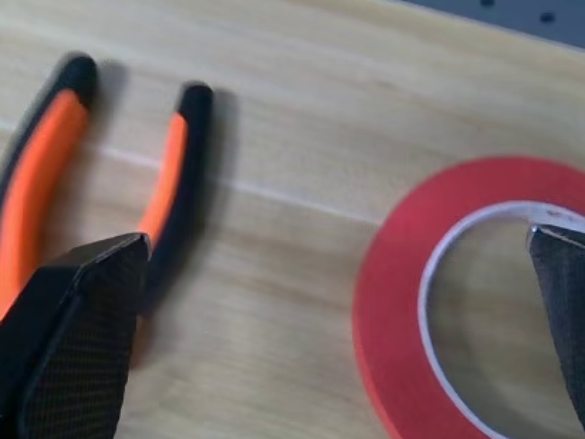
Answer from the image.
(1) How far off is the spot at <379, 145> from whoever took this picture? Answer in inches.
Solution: 7.9
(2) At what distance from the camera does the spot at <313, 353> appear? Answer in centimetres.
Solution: 16.9
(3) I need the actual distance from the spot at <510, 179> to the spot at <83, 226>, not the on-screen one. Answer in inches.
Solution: 5.7
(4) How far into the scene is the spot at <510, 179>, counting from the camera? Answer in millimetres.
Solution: 196
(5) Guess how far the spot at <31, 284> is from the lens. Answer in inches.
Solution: 2.9
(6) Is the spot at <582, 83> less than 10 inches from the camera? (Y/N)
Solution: Y.
